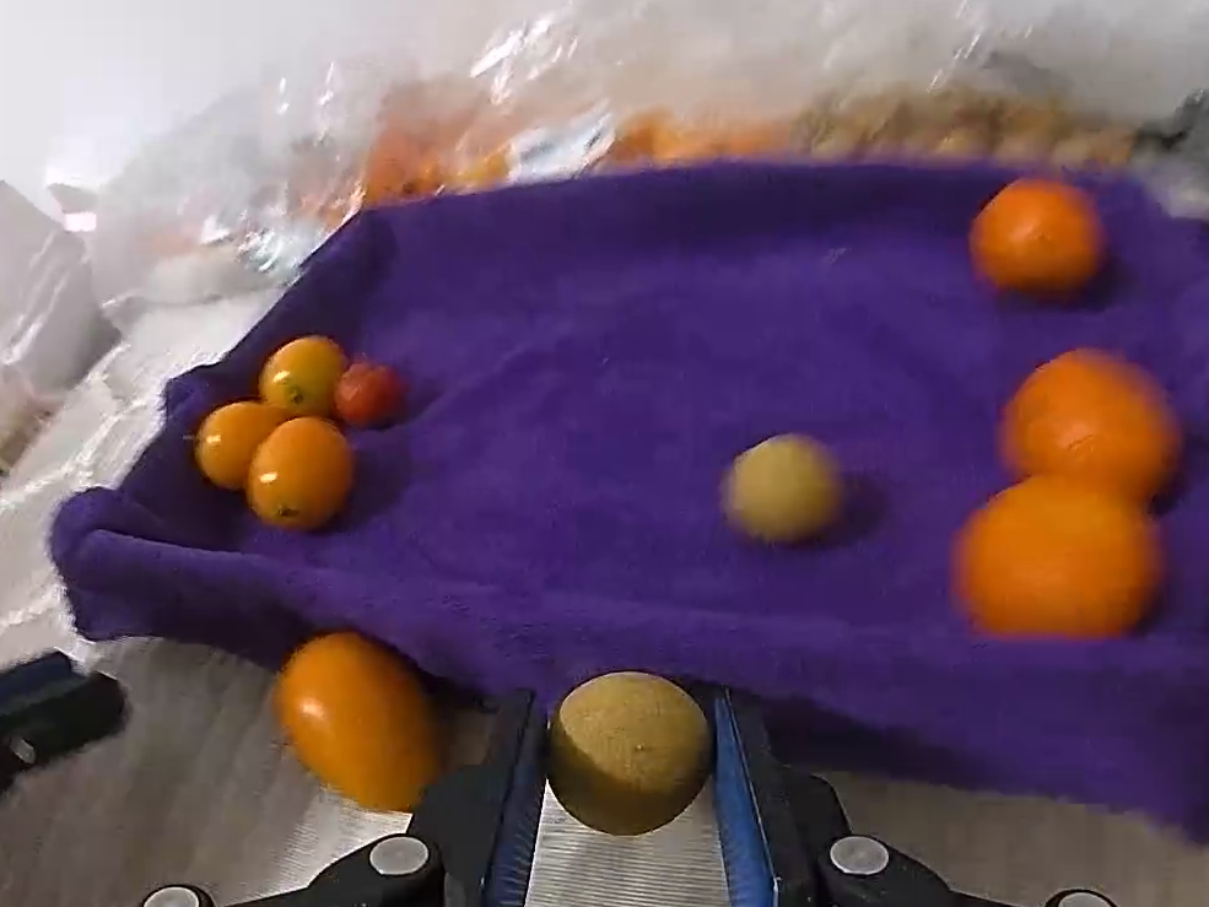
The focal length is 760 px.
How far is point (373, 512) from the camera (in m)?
0.218
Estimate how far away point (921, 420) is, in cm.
19.2
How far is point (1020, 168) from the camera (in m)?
0.225
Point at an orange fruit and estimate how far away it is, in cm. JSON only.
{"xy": [1059, 556], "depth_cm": 12.5}
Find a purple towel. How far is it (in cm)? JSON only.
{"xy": [589, 340], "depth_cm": 25.3}
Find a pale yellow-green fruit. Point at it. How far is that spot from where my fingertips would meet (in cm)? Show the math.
Where the fingertips would meet: pixel (636, 728), depth ≈ 12.9 cm
Pale yellow-green fruit: pixel (630, 739), depth ≈ 10.8 cm
Forward = object depth - fingertip depth = 10.8 - 12.9 = -2.1 cm
Right of the fingertips ≈ -0.1 cm
Down from the fingertips ≈ -0.4 cm
Distance = √(forward² + right² + down²) = √((-2.1)² + (-0.1)² + (-0.4)²) = 2.1 cm
